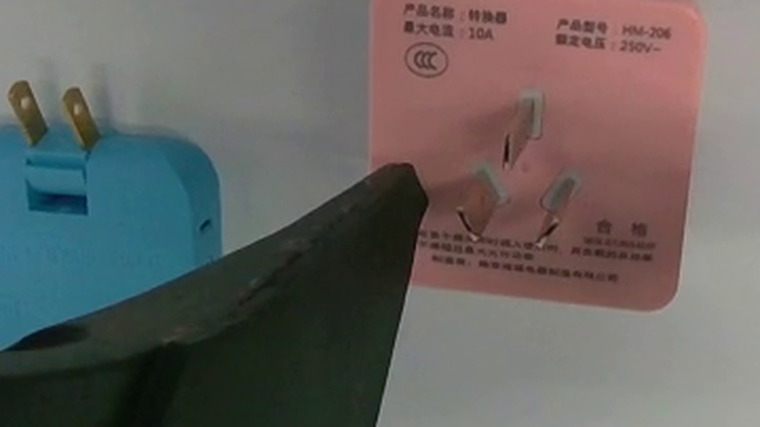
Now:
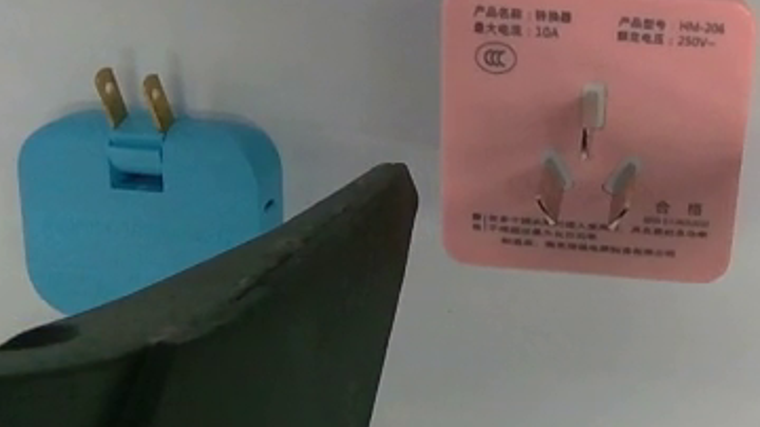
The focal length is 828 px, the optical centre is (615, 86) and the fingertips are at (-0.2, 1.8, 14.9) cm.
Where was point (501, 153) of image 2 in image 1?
[431, 163]
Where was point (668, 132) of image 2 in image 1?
[610, 144]
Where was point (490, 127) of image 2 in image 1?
[420, 136]
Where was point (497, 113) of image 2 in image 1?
[427, 120]
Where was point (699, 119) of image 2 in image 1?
[644, 130]
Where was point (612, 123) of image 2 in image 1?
[550, 133]
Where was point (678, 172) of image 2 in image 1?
[622, 188]
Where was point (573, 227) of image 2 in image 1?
[508, 245]
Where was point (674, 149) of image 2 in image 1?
[617, 162]
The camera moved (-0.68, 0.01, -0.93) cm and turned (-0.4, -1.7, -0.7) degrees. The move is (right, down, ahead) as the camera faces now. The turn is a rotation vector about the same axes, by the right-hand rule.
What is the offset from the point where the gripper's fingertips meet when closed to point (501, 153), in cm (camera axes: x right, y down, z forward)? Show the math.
Same point in image 1: (431, 163)
Lens distortion: small
With the camera's turn undone = (431, 163) rotated by (0.4, 1.7, 0.7) degrees = (456, 155)
Disparity in x = 456 - 501 = -45 px
Pixels from centre = 456 - 615 = -159 px
Depth = (focal length * move right - pixels from centre * move ahead) / disparity = (828 * (-0.68) - (-159) * (-0.93)) / (-45) = (-563.04 - 147.87) / (-45) = -710.91 / (-45) = 15.8 cm
Right of the camera = (x - centre x) * depth / focal length = (501 - 615) * 15.8 / 828 = -2.2 cm
Down from the camera = (y - centre y) * depth / focal length = (153 - 86) * 15.8 / 828 = 1.3 cm
Offset = (right, down, depth) - fingertips = (-2.2, 1.3, 15.8) - (-0.2, 1.8, 14.9) = (-2.0, -0.5, 0.9) cm
Is that point where the fingertips would close? maybe
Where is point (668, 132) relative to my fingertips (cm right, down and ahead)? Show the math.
Same point in image 1: (610, 144)
Lens distortion: small
With the camera's turn undone = (610, 144) rotated by (0.4, 1.7, 0.7) degrees = (634, 138)
Disparity in x = 634 - 668 = -34 px
Pixels from centre = 634 - 615 = 19 px
Depth = (focal length * move right - pixels from centre * move ahead) / disparity = (828 * (-0.68) - 19 * (-0.93)) / (-34) = (-563.04 - (-17.67)) / (-34) = -545.37 / (-34) = 16.0 cm
Right of the camera = (x - centre x) * depth / focal length = (668 - 615) * 16.0 / 828 = 1.0 cm
Down from the camera = (y - centre y) * depth / focal length = (132 - 86) * 16.0 / 828 = 0.9 cm
Offset = (right, down, depth) - fingertips = (1.0, 0.9, 16.0) - (-0.2, 1.8, 14.9) = (1.2, -0.9, 1.1) cm
Is that point where the fingertips would close? maybe
